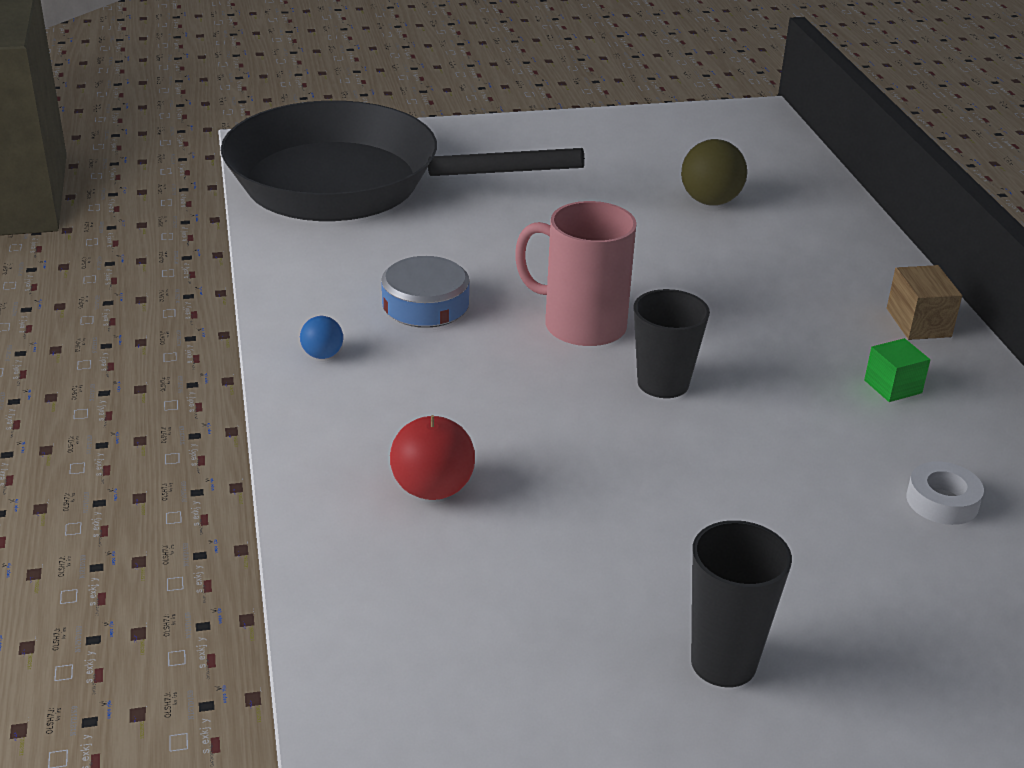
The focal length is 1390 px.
**How much distance lies between the cup at 734,606 and the mug at 585,271, point to point? Roughly is fine. Tell me briefly.**
Taking depth into account, the cup at 734,606 and the mug at 585,271 are 44 cm apart.

**How much distance lies between the ball at 714,172 and point 655,276, point to point? Roughly is fine. Tell me briefly.**
Taking depth into account, the ball at 714,172 and point 655,276 are 16 cm apart.

**How much distance lies between point 433,470 and point 895,306, point to point? Roughly is fine. Tell me briefly.**
Taking depth into account, point 433,470 and point 895,306 are 54 cm apart.

**How much distance lies between point 434,21 and point 367,291, point to point? Roughly is fine. Tell me briefly.**
Taking depth into account, point 434,21 and point 367,291 are 324 cm apart.

**How much distance lies between point 260,134 and point 197,564, point to point? Roughly is fine. Tell me briefly.**
Taking depth into account, point 260,134 and point 197,564 are 98 cm apart.

